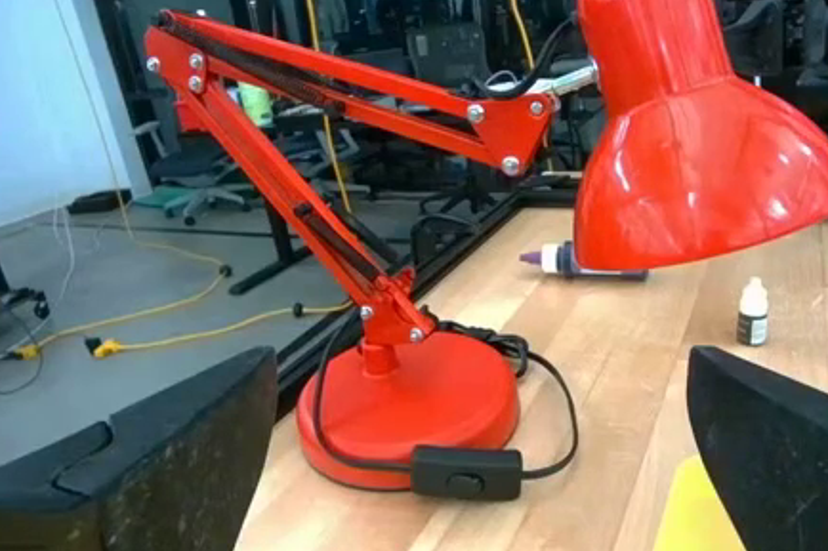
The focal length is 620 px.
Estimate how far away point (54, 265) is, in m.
3.406
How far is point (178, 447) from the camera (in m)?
0.072
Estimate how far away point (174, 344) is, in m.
2.373
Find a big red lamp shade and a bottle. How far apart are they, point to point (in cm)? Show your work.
Big red lamp shade: pixel (716, 174), depth ~ 23.9 cm
Bottle: pixel (754, 300), depth ~ 43.3 cm
Difference in the image plane ~ 13.1 cm
Depth difference = 43.3 - 23.9 = 19.4 cm
Straight-line distance = sqrt(difference in the image plane**2 + depth difference**2) = sqrt(13.1**2 + 19.4**2) = 23.4 cm
